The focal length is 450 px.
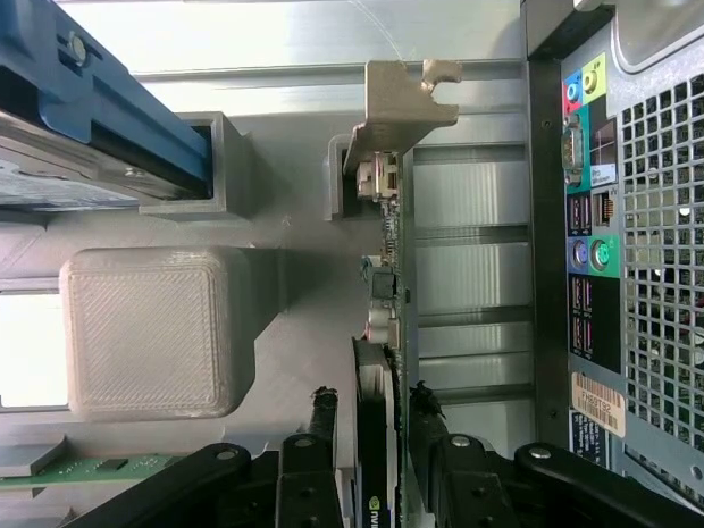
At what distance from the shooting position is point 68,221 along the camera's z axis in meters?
0.204

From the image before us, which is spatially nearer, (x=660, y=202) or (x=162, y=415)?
(x=162, y=415)

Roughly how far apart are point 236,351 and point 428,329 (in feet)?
0.514

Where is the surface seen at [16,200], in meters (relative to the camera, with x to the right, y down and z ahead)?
(-0.121, -0.023, 0.161)

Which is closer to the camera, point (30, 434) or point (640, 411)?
point (640, 411)

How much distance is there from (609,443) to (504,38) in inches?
7.82

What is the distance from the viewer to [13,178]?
12.4cm

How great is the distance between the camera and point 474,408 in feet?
0.724

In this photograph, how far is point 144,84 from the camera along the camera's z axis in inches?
8.37

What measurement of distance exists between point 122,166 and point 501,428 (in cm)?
20.2

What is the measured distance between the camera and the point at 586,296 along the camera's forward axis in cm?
18.9

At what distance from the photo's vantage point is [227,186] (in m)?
0.174

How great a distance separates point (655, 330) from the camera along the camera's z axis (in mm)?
149

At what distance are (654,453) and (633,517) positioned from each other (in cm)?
9.8

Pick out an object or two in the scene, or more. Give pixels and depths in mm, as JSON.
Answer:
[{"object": "upright gpu", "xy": [377, 477], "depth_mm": 140}]

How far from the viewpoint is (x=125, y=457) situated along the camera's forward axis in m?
0.207

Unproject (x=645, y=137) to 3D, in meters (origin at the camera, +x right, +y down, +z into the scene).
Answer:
(0.099, -0.043, 0.150)

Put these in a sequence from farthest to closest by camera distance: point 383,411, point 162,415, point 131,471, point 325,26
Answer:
point 325,26, point 131,471, point 383,411, point 162,415
